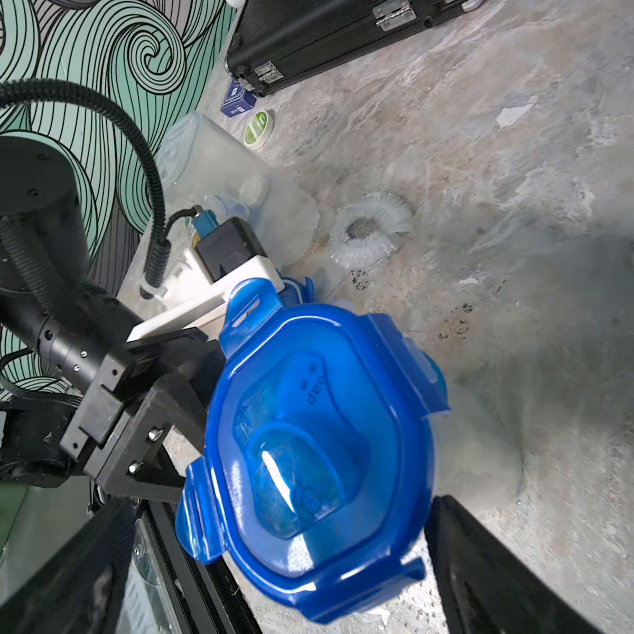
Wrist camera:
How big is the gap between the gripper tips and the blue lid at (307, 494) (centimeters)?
1.2 cm

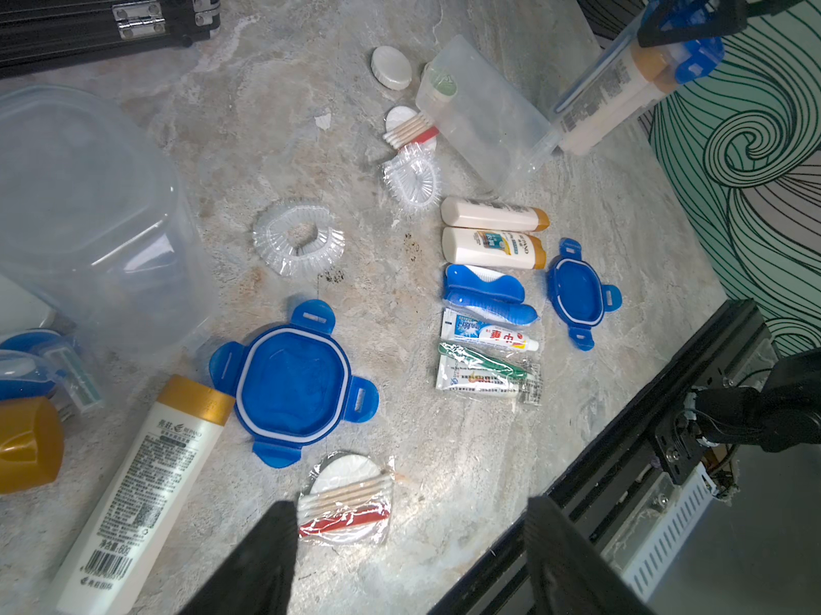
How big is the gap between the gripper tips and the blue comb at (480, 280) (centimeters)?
28.3 cm

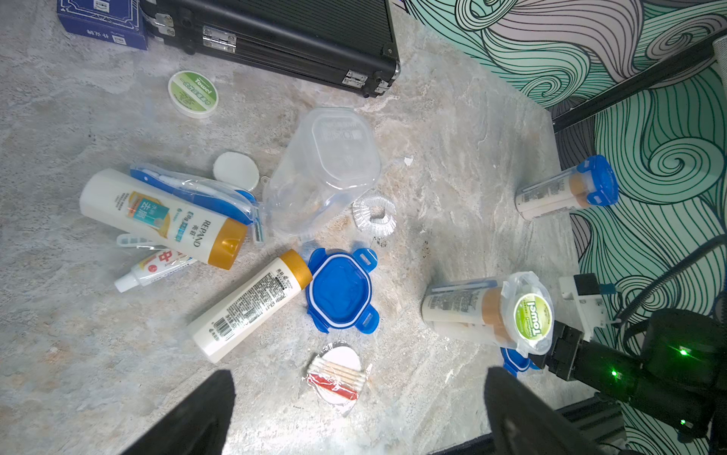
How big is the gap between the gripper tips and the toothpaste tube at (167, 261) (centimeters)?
21.8 cm

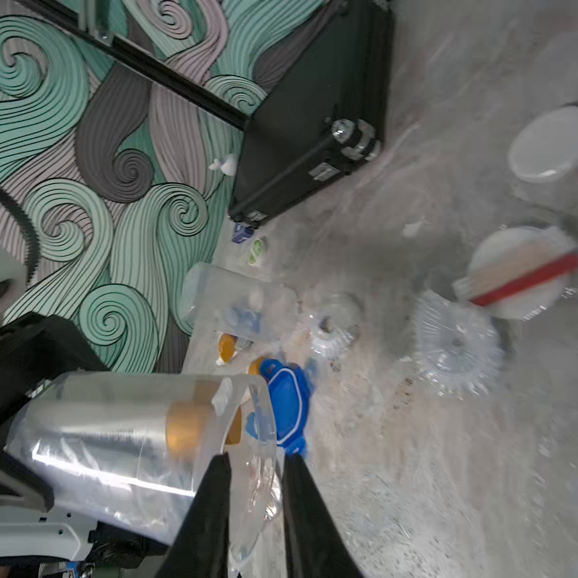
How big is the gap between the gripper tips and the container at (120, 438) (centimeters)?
9.7 cm

